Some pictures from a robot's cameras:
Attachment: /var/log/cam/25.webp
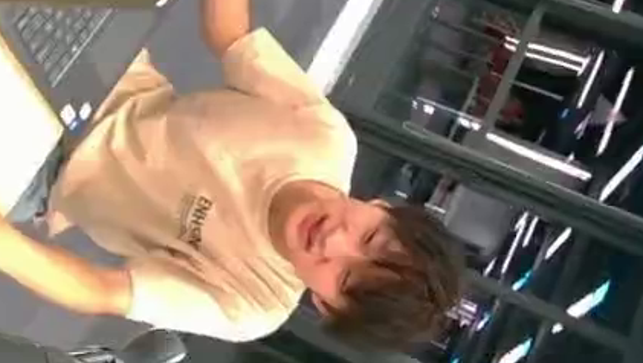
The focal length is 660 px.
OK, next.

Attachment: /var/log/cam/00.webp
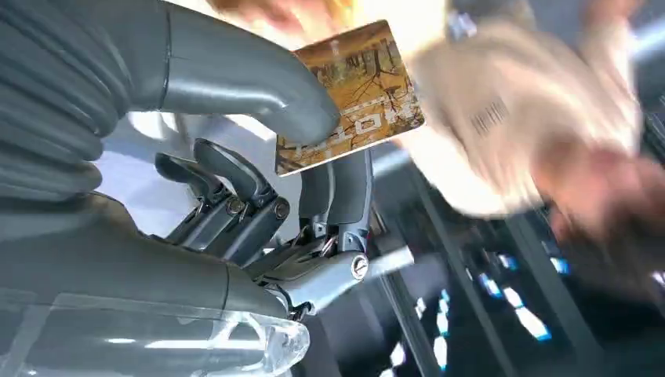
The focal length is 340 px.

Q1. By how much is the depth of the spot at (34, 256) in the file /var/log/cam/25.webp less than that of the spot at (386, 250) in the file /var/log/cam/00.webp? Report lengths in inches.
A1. 10.7 inches

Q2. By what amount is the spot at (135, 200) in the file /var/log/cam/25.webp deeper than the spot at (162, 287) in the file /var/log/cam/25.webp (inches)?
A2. 6.3 inches

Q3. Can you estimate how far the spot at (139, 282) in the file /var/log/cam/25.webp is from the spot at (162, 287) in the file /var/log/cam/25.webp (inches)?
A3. 1.5 inches

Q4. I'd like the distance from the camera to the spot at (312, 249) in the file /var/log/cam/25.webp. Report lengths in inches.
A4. 36.9 inches

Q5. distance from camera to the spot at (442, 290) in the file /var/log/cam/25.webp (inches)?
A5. 34.8 inches

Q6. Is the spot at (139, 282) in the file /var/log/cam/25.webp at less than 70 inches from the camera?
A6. Yes

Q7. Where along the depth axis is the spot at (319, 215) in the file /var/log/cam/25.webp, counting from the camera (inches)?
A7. 37.3 inches

